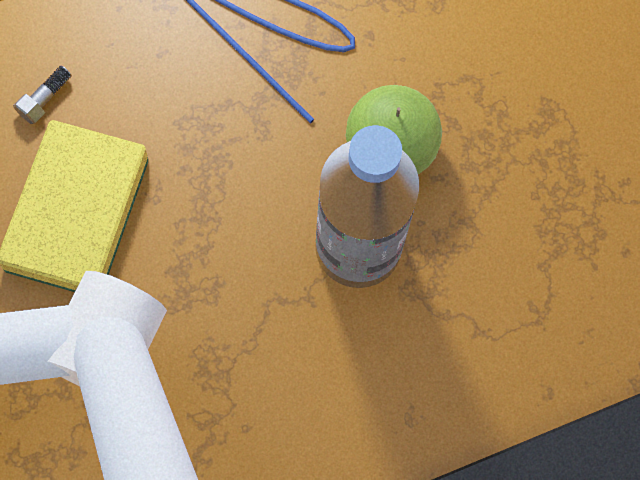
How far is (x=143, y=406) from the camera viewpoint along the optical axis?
634 millimetres

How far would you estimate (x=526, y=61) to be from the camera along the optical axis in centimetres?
93.1

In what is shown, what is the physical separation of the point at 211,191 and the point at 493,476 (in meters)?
0.277

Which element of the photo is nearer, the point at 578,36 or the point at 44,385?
the point at 44,385

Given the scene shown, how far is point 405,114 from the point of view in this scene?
84.7 cm

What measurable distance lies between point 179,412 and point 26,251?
0.491 ft

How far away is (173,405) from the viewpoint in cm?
84.3

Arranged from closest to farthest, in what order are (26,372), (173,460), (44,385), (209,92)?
(173,460) < (26,372) < (44,385) < (209,92)

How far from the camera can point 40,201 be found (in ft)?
2.820

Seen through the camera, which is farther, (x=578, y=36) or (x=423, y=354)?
(x=578, y=36)

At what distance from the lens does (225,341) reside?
2.814 feet

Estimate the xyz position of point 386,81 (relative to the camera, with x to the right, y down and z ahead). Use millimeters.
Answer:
(49, -116, 923)

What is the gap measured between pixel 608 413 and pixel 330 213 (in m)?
0.240

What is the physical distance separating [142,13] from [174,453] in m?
0.437

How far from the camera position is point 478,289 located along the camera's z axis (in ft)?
2.868

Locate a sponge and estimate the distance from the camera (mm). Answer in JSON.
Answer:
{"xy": [73, 206], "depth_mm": 859}

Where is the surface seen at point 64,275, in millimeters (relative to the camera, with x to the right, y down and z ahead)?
(-171, 24, 843)

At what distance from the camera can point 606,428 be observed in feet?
2.735
